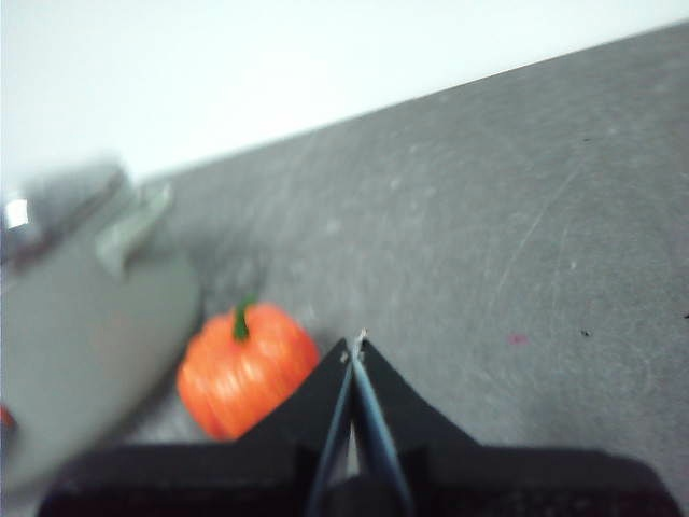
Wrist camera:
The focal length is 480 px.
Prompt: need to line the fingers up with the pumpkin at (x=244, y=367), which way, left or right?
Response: Left

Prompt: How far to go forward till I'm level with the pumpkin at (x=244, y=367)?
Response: Approximately 11.9 cm

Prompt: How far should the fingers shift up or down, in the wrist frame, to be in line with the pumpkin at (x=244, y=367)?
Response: 8.6 cm down

